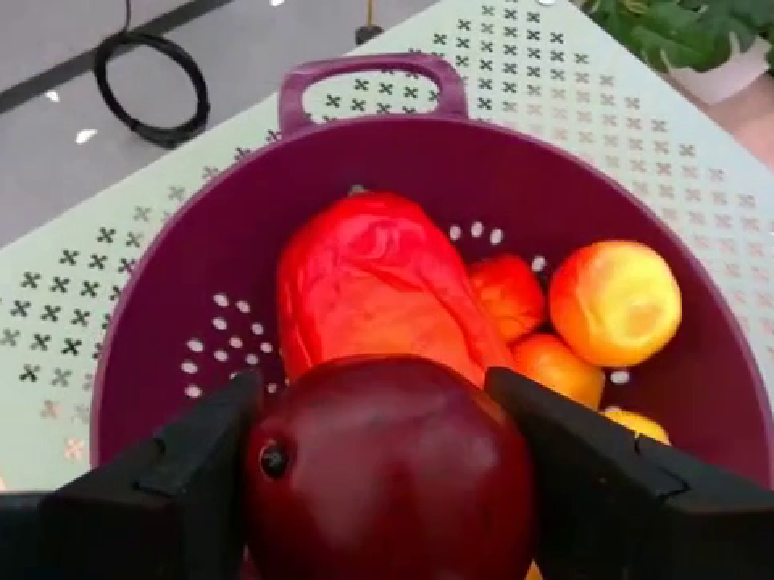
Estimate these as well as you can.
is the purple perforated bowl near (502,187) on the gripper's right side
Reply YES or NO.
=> YES
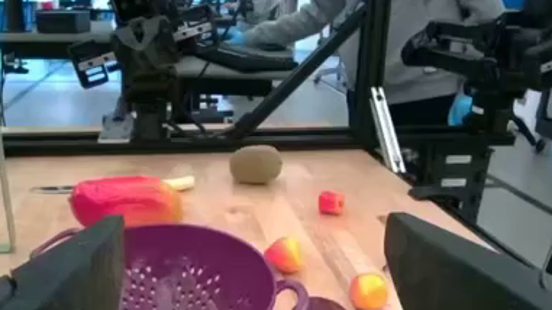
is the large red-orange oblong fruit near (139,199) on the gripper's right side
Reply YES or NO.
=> NO
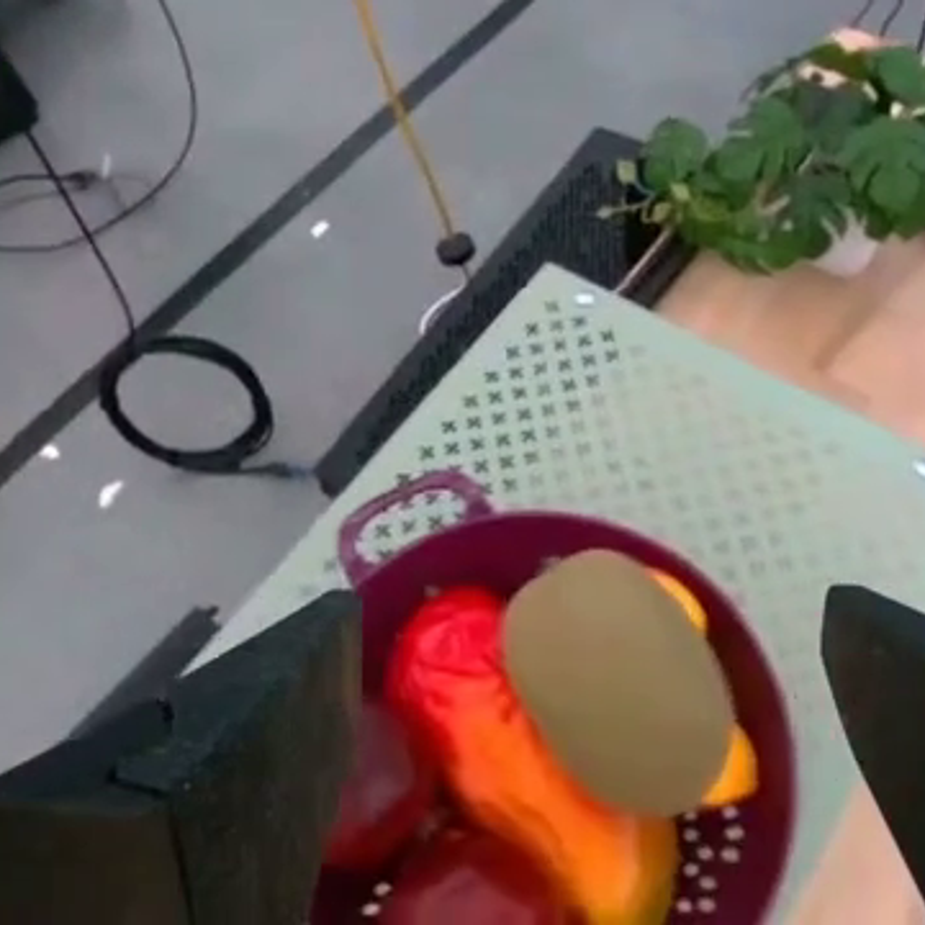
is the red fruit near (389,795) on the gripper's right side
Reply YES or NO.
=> NO
